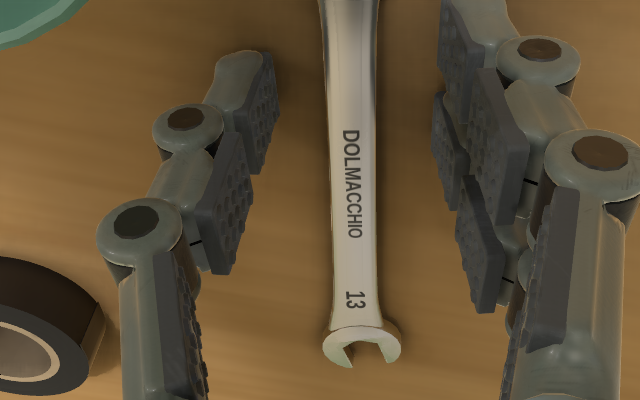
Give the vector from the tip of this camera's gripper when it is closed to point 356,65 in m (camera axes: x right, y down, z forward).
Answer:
(0.000, -0.007, -0.002)

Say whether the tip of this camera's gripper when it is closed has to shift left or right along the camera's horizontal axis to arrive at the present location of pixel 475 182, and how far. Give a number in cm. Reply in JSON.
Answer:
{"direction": "right", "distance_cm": 2.4}

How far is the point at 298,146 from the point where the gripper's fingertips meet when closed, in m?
0.03

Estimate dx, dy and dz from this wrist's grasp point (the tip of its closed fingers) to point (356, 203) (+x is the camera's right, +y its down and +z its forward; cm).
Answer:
(0.2, 2.6, 2.9)

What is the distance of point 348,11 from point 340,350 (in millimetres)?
135

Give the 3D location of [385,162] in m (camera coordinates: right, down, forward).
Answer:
(0.019, -0.011, 0.169)

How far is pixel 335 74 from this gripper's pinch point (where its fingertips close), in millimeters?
7

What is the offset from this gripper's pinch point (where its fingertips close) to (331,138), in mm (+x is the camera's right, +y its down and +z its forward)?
(-5, 8, 14)

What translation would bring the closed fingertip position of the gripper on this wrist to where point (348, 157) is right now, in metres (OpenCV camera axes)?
(-0.001, 0.013, 0.017)

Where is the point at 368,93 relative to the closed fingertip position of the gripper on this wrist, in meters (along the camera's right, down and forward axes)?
(0.004, -0.002, 0.003)

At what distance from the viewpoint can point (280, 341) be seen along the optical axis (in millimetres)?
234

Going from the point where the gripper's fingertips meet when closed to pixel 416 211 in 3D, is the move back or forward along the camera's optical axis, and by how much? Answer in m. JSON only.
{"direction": "forward", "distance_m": 0.038}

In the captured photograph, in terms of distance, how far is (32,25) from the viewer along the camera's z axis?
0.07m

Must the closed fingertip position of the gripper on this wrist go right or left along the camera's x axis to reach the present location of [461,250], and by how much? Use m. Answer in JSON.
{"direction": "right", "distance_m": 0.023}

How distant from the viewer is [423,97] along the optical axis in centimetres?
15.4

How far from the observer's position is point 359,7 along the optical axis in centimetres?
13.1

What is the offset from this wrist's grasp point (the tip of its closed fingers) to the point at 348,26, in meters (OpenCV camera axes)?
(-0.002, -0.015, -0.009)

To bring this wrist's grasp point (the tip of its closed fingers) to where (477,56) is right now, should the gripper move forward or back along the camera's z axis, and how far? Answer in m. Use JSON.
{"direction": "back", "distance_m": 0.029}
